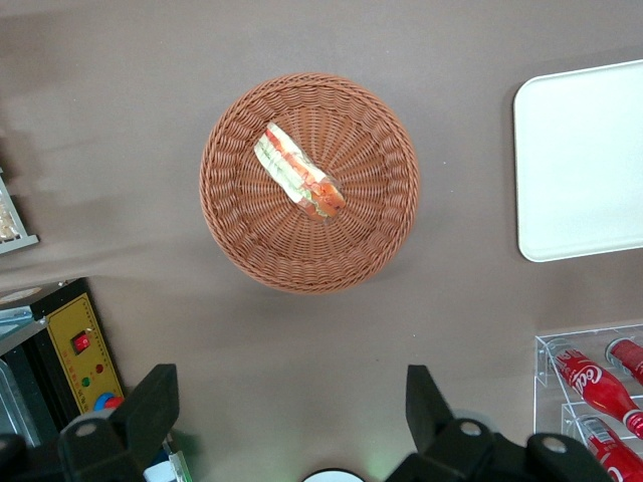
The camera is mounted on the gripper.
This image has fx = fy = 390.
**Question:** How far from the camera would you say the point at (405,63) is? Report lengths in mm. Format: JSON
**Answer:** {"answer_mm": 534}

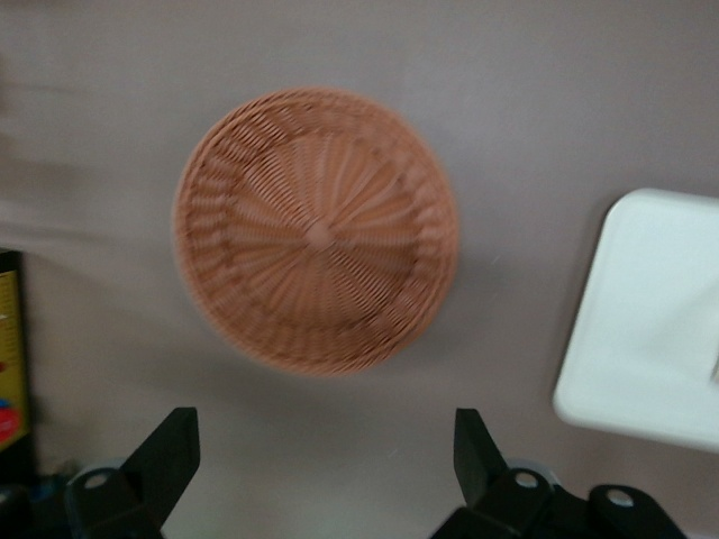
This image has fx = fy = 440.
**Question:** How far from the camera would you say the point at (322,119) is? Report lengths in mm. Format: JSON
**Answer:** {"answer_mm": 438}

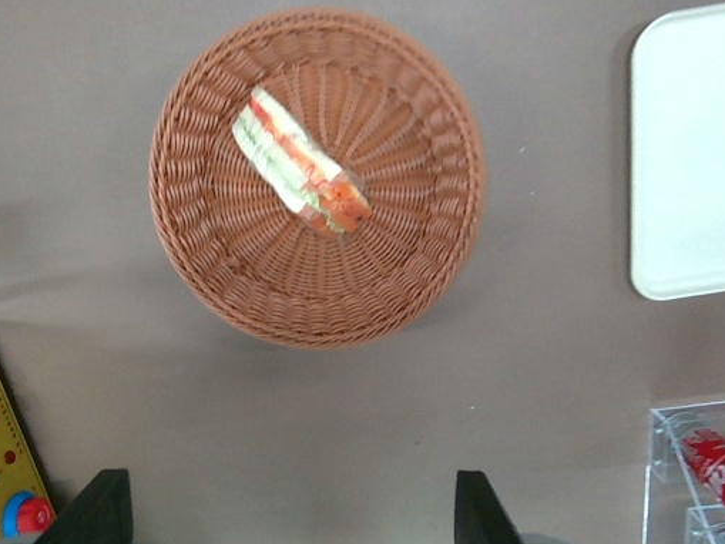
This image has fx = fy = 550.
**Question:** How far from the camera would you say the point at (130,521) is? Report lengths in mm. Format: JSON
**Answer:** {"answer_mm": 146}

